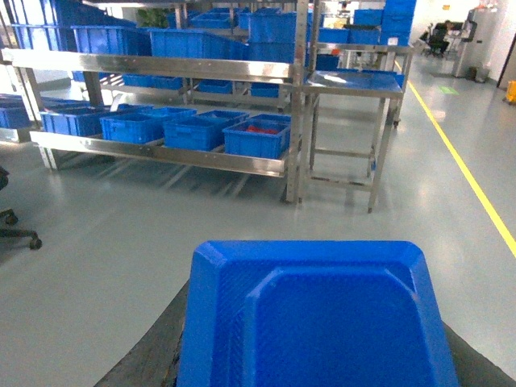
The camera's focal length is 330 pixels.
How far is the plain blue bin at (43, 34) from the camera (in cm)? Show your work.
Real span ≈ 13.7 cm
Edge pixels: (43, 49), (44, 26)
Span in pixels = √((44 - 43)² + (49 - 26)²) = 23 px
Distance from the camera = focal length · real span / span in pixels = 330 · 13.7 / 23 = 196.6 cm
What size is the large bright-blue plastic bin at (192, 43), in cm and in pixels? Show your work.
Real span ≈ 49.0 cm
Edge pixels: (152, 42), (230, 45)
Span in pixels = √((230 - 152)² + (45 - 42)²) = 78 px
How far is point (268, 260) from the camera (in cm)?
6.4
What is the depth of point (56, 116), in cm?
223.2
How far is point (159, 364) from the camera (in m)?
0.063
